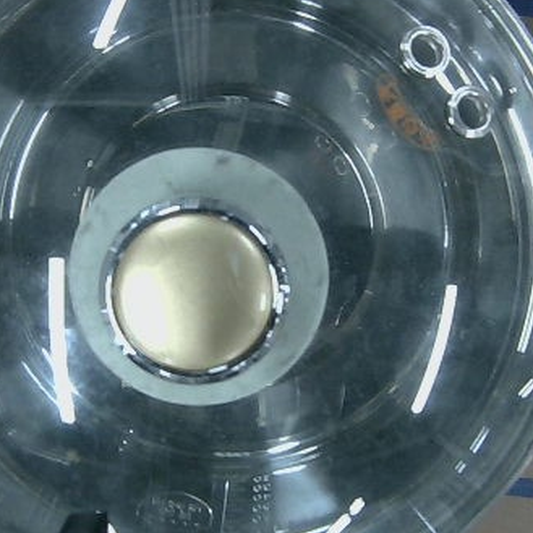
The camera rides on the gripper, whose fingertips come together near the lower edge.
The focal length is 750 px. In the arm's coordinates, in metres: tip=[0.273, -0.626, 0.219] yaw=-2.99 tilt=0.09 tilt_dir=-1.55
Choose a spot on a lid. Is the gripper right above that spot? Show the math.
Lid: at (198, 227)
Where the gripper would land: (299, 355)
Offset right in the picture ≈ -0.029 m
Offset up in the picture ≈ 0.063 m
Picture right, in the arm's axes = (cos(yaw), sin(yaw)) = (cos(-2.99), sin(-2.99)) = (-0.989, -0.151)
Picture up, in the arm's axes = (-sin(yaw), cos(yaw)) = (0.151, -0.989)
Move = offset right × picture right + offset up × picture up = -0.029 × (-0.989, -0.151) + 0.063 × (0.151, -0.989) = (0.038, -0.058) m
Goal = tip + move = (0.273, -0.626) + (0.038, -0.058) = (0.311, -0.684) m
Length of the move = √(0.038² + (-0.058)²) = 0.069 m
Lined up (within 0.02 m)? 0.069 ≥ 0.02, so no
